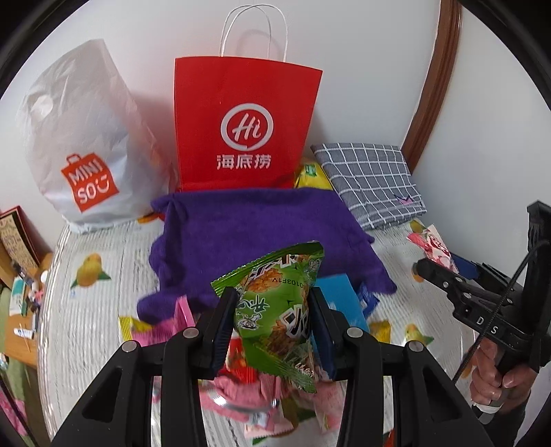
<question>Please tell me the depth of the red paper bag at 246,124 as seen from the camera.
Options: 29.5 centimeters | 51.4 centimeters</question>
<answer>29.5 centimeters</answer>
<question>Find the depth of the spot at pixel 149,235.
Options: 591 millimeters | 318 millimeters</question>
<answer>318 millimeters</answer>
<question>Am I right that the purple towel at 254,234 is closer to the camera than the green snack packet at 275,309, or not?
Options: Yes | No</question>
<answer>No</answer>
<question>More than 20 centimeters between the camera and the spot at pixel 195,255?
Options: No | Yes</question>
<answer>Yes</answer>
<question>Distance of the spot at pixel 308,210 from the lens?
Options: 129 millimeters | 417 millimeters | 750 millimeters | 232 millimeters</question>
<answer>417 millimeters</answer>
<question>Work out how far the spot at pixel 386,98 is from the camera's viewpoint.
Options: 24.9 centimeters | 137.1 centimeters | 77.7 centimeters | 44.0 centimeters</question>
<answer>44.0 centimeters</answer>
